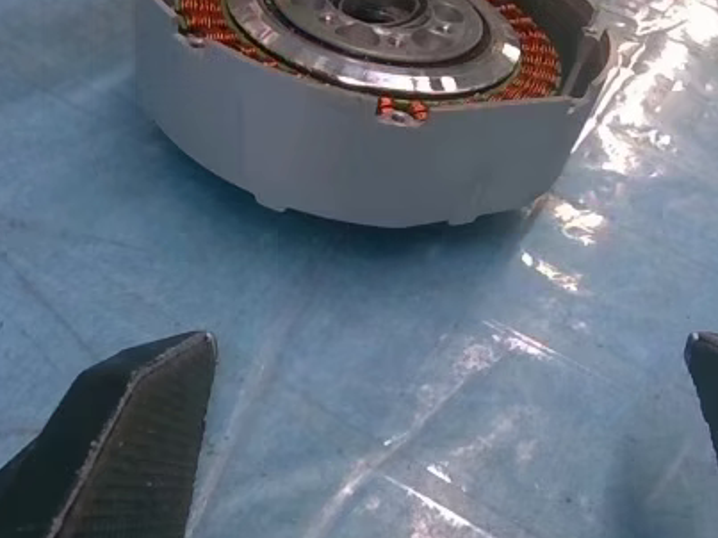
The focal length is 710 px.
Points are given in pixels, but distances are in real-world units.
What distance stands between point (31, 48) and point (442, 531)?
13.9 cm

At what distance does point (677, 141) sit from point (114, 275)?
14.3 cm

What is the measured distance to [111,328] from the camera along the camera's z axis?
0.371ft

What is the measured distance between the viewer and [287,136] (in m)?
0.116

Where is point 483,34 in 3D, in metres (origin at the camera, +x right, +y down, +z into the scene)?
(0.026, -0.049, 0.148)

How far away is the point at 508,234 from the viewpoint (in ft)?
0.477

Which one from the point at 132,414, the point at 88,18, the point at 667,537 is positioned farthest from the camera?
the point at 88,18

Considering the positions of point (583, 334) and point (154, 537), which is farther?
point (583, 334)

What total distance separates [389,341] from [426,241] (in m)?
0.028

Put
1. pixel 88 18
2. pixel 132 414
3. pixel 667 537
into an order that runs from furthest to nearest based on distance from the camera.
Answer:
pixel 88 18 > pixel 667 537 > pixel 132 414

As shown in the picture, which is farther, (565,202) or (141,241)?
(565,202)

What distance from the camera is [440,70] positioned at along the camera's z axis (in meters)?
0.135

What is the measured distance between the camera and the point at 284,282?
12.6cm

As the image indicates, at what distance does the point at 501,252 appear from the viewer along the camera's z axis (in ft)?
0.463

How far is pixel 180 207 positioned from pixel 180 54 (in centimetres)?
2.9

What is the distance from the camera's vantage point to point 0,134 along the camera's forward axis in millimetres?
141

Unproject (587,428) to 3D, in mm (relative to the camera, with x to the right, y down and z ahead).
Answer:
(38, 26, 113)

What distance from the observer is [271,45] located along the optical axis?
13.0cm

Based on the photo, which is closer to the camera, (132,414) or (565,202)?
(132,414)

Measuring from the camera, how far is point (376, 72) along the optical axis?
5.15 inches

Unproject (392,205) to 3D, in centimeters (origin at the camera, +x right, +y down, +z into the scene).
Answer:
(0.6, -1.1, 12.4)

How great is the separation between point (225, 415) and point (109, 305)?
0.028 meters

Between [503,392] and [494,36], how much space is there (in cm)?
7.6
